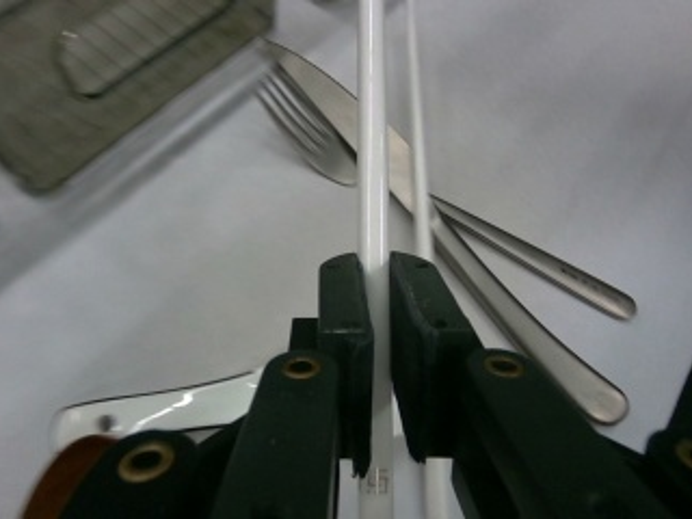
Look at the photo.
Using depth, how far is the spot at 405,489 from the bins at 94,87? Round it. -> roughly 19cm
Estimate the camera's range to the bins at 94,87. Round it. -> roughly 17cm
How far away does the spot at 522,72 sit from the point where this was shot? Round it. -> roughly 26cm
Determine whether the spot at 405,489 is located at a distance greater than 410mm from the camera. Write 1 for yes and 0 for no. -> 0
